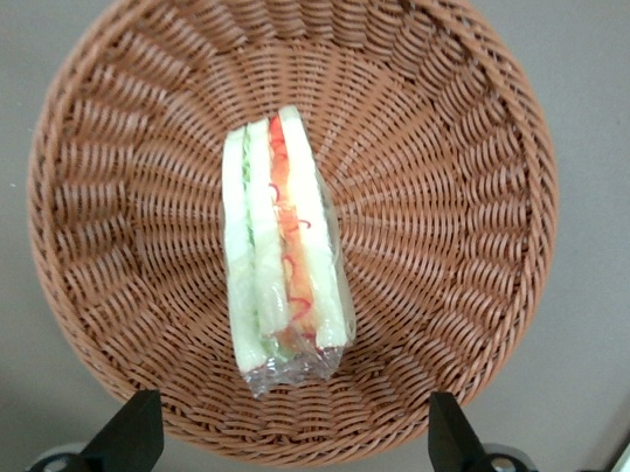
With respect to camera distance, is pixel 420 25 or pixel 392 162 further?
pixel 392 162

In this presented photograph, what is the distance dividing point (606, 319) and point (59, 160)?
36.5 centimetres

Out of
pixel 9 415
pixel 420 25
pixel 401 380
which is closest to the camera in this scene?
pixel 420 25

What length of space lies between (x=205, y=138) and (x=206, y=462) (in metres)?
0.230

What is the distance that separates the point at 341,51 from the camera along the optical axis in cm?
28.2

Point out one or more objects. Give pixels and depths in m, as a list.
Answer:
- basket (459, 118): 0.273 m

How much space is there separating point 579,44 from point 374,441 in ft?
0.922

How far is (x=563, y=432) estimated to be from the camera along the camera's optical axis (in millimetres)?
318

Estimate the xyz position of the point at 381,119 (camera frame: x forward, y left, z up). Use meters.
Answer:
(0.283, -0.041, 0.072)

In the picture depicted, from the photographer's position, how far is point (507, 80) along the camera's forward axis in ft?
0.776

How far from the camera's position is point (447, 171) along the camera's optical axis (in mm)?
285

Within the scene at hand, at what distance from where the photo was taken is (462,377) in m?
0.254

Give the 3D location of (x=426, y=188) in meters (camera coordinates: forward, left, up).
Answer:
(0.283, -0.070, 0.030)

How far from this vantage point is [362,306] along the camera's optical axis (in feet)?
0.964

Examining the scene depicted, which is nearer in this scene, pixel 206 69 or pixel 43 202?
pixel 43 202

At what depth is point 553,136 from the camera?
0.969ft

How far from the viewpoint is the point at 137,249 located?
0.979 feet

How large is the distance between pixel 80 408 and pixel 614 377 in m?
0.385
